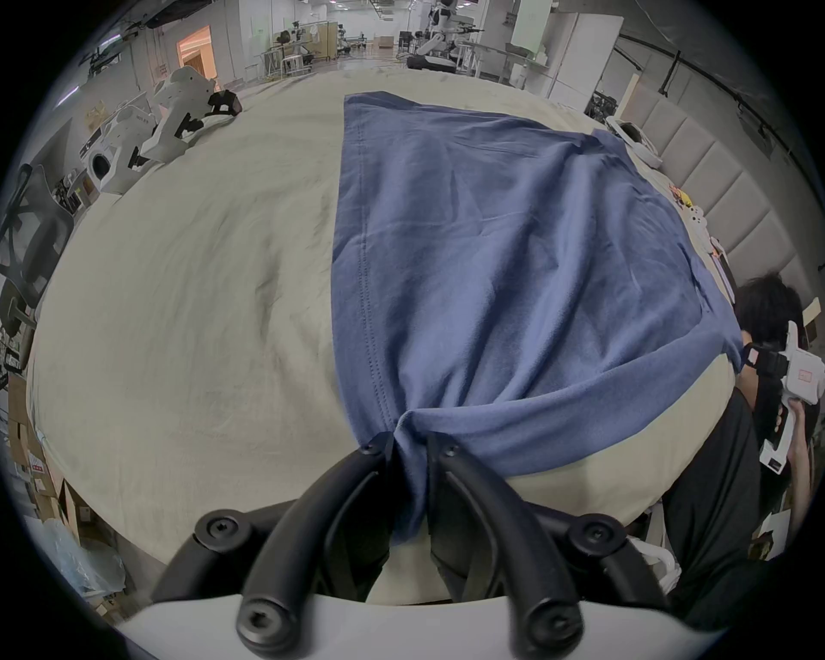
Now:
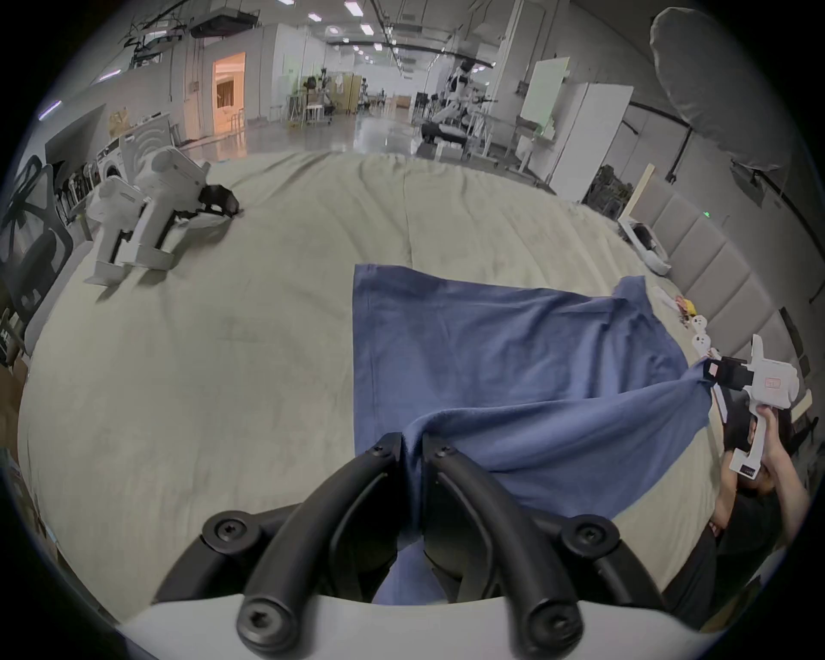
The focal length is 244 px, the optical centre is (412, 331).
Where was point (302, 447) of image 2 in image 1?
[295, 164]
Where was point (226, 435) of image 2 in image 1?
[236, 178]
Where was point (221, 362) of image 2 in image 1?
[239, 154]
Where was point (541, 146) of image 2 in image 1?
[534, 72]
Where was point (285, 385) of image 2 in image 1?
[287, 147]
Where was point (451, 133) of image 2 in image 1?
[438, 63]
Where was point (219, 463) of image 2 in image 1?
[225, 192]
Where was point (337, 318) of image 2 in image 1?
[329, 121]
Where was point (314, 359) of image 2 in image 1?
[311, 135]
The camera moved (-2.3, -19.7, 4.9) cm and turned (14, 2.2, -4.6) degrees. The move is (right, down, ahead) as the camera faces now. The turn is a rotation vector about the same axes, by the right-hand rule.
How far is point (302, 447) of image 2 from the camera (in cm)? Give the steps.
Match in image 1: (295, 164)
Lens distortion: too large to triangulate
Depth ≈ 15.1 cm
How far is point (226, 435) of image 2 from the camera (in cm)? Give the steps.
Match in image 1: (236, 178)
Lens distortion: too large to triangulate
Depth ≈ 14.1 cm
